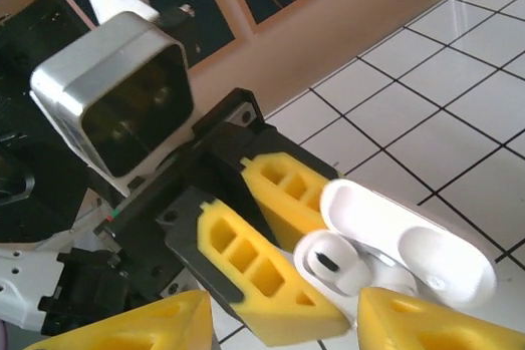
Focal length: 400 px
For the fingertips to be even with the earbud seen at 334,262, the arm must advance 2.7 cm.
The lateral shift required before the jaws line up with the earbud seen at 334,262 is 1.6 cm to the right.
